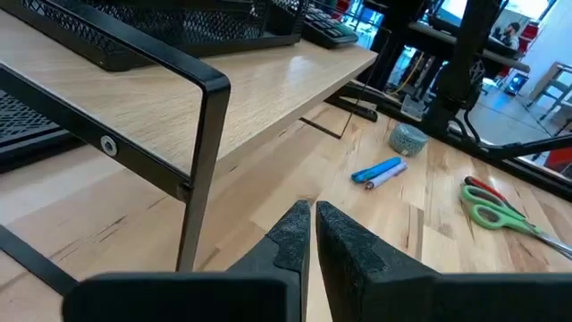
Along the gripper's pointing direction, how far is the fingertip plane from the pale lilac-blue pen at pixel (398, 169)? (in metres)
roughly 0.323m
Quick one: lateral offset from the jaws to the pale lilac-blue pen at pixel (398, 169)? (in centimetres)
right 15.9cm
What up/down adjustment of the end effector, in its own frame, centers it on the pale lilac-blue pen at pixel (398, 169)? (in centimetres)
down 10.6cm
